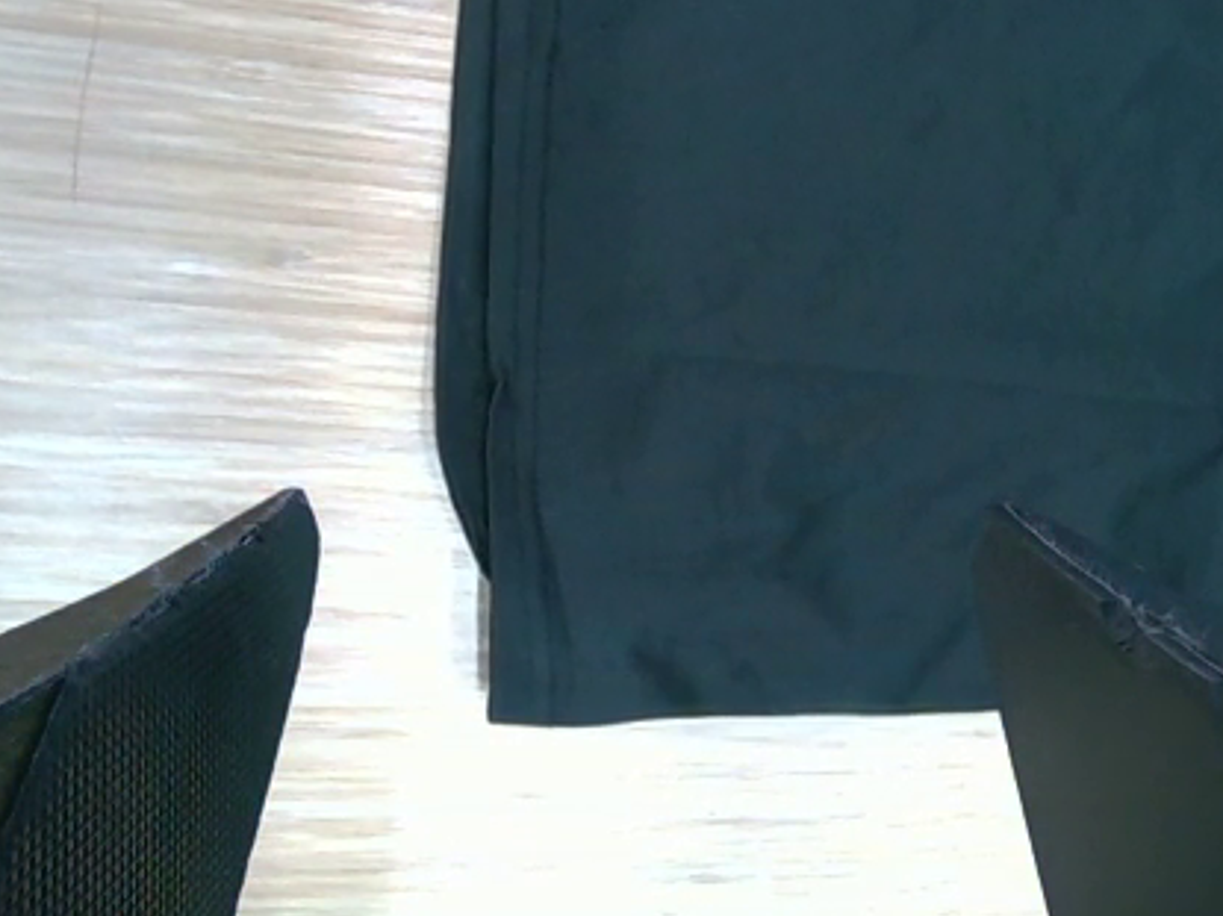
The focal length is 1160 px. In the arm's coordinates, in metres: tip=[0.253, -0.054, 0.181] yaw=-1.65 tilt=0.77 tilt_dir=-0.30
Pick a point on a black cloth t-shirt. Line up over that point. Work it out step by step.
Black cloth t-shirt: at (1047, 86)
Where the gripper would land: (531, 364)
Error right in the picture ≈ 0.149 m
Error up in the picture ≈ 0.078 m
Picture right, in the arm's axes = (cos(yaw), sin(yaw)) = (cos(-1.65), sin(-1.65)) = (-0.079, -0.997)
Picture up, in the arm's axes = (-sin(yaw), cos(yaw)) = (0.997, -0.079)
Move = error right * picture right + error up * picture up = 0.149 * (-0.079, -0.997) + 0.078 * (0.997, -0.079) = (0.066, -0.155) m
Target = tip + move = (0.253, -0.054) + (0.066, -0.155) = (0.319, -0.209) m
Distance to move = sqrt(0.066^2 + (-0.155)^2) = 0.168 m
Lined up already (within 0.02 m)? 0.168 >= 0.02, so no
